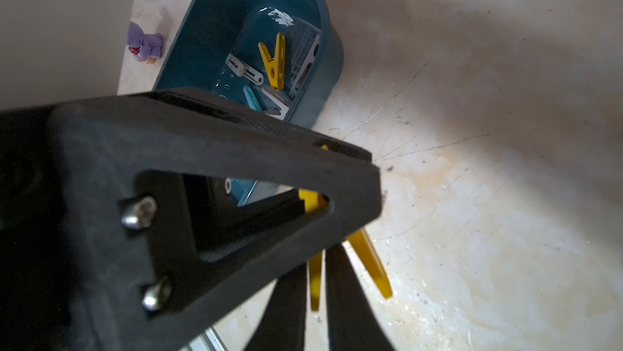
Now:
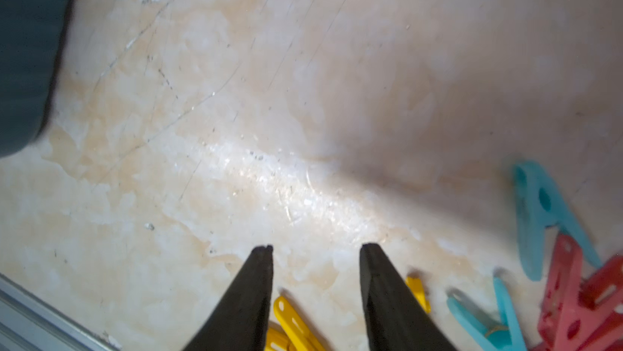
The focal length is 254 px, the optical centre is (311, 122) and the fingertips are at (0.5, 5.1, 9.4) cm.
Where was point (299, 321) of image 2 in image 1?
out of view
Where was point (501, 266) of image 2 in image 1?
out of view
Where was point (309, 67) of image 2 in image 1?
[483, 244]
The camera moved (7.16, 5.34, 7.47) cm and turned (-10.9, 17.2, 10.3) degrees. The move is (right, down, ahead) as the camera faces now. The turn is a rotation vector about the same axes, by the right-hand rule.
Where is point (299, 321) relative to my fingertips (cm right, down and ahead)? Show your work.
In image 1: out of view, so can't triangulate
Depth by eye ≈ 16.1 cm
Right of the camera ≈ -0.8 cm
Down from the camera ≈ 11.8 cm
Offset = (right, down, depth) - fingertips = (-0.8, 11.8, 16.1) - (0.5, 5.1, 9.4) = (-1.3, 6.7, 6.7) cm
Would the fingertips close on that exact spot? no
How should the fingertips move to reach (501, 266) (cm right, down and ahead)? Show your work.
In image 1: out of view, so can't triangulate
Depth by eye ≈ 13.7 cm
Right of the camera ≈ 10.3 cm
Down from the camera ≈ 7.3 cm
Offset = (right, down, depth) - fingertips = (10.3, 7.3, 13.7) - (0.5, 5.1, 9.4) = (9.8, 2.2, 4.3) cm
Would the fingertips close on that exact spot? no
